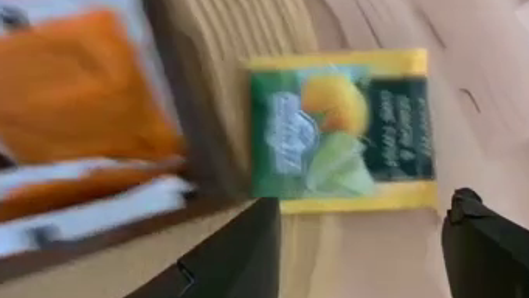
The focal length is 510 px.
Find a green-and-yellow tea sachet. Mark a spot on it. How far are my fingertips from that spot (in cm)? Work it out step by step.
Where the fingertips would meet: pixel (371, 224), depth ≈ 10.9 cm
Green-and-yellow tea sachet: pixel (342, 138), depth ≈ 21.1 cm
Ahead = object depth − fingertip depth = 21.1 − 10.9 = 10.2 cm
Right of the fingertips ≈ -0.2 cm
Down from the fingertips ≈ -1.8 cm
Total distance = √(ahead² + right² + down²) = √(10.2² + (-0.2)² + (-1.8)²) = 10.4 cm
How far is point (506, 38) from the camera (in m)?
0.23
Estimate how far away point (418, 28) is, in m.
0.23
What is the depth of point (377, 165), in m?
0.21
